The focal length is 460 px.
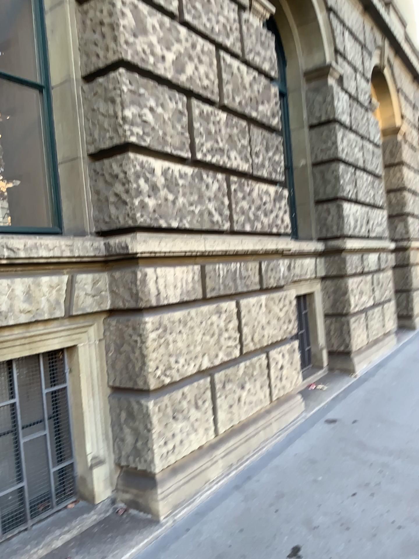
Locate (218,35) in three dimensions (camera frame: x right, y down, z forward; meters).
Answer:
(0.08, -1.92, 3.73)

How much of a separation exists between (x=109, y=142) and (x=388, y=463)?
2.99 m

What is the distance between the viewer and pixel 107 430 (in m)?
3.03

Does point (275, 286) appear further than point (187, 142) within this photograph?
Yes

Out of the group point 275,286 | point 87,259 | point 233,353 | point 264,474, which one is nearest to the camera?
point 87,259

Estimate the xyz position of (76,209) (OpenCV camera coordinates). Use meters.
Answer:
(-0.87, -0.42, 3.05)

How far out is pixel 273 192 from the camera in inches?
172

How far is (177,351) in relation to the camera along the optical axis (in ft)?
10.1

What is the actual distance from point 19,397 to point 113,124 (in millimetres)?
1719

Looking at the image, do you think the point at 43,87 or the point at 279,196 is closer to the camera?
the point at 43,87

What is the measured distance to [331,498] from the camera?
297cm

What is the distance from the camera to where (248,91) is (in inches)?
163

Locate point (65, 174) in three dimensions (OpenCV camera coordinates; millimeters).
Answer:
(-955, -658, 3086)

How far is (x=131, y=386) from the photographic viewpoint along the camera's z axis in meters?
3.00

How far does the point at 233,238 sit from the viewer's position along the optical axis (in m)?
3.72

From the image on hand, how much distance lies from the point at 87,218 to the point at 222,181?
1175mm

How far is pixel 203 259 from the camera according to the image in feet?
11.0

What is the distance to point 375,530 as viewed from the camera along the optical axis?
2.60 metres

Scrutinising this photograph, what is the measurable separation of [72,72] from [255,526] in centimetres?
305

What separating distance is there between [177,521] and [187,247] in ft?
5.73

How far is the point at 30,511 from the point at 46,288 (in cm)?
130

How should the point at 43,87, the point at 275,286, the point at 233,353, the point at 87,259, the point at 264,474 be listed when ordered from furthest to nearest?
1. the point at 275,286
2. the point at 233,353
3. the point at 264,474
4. the point at 43,87
5. the point at 87,259

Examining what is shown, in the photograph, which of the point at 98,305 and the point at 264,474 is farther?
the point at 264,474
